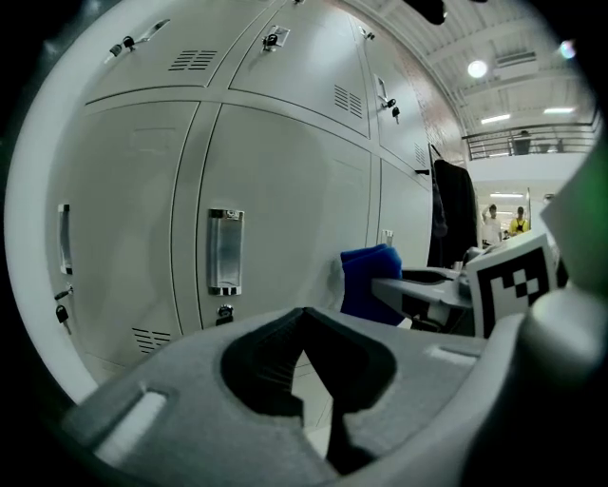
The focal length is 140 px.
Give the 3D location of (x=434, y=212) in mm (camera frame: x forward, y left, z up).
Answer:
(652, -751, 167)

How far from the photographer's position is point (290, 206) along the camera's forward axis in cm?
18.8

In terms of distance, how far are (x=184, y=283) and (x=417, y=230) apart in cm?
49.8

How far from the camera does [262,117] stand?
15.7 centimetres

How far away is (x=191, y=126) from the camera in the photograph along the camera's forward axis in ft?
0.403

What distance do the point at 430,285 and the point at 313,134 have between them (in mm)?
249

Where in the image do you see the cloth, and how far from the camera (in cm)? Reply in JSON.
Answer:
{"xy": [369, 282], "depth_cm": 18.0}

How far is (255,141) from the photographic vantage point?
0.159 metres

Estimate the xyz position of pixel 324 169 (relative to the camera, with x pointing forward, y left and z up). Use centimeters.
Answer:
(20.3, -3.0, 10.9)

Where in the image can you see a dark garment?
(455, 223)

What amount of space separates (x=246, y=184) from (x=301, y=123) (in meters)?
0.128

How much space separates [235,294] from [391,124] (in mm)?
485

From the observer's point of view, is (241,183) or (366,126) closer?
(241,183)

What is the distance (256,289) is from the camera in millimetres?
181

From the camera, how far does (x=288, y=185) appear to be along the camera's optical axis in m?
0.184

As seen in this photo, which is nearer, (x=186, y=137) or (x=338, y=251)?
(x=186, y=137)

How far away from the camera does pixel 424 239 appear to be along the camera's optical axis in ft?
1.156

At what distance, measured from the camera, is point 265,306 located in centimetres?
18.8

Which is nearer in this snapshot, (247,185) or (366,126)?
(247,185)
